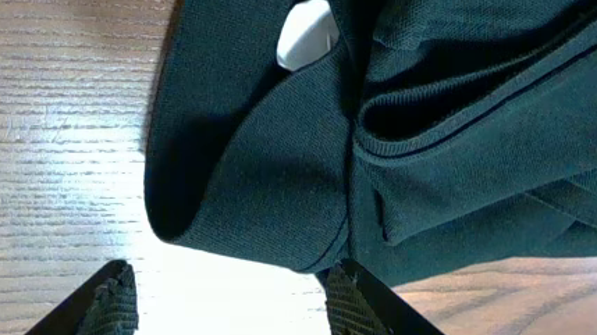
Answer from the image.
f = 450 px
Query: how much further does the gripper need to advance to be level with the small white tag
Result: Around 9.3 cm.
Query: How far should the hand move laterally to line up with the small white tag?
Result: 2.7 cm right.
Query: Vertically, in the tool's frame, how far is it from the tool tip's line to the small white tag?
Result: 2.9 cm up.
